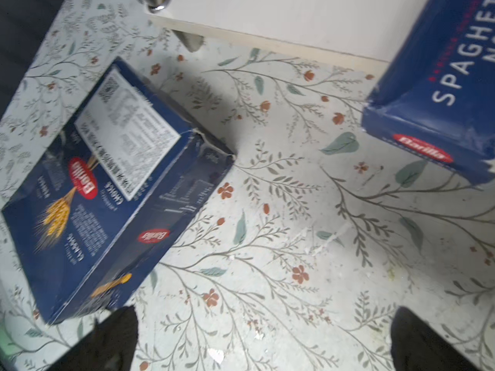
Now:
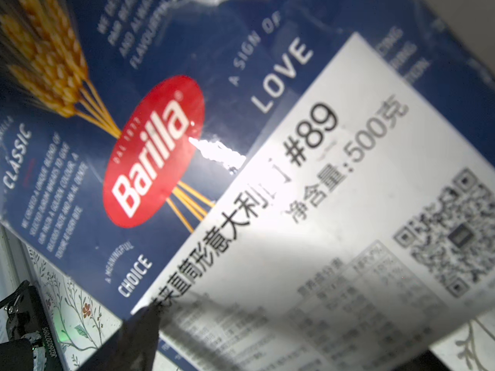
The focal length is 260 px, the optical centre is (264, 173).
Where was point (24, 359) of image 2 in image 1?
out of view
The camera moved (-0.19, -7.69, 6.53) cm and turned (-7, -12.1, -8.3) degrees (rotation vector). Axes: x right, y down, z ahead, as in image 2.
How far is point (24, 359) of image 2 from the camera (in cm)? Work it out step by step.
In image 1: out of view, so can't triangulate
Estimated depth ≈ 30.7 cm
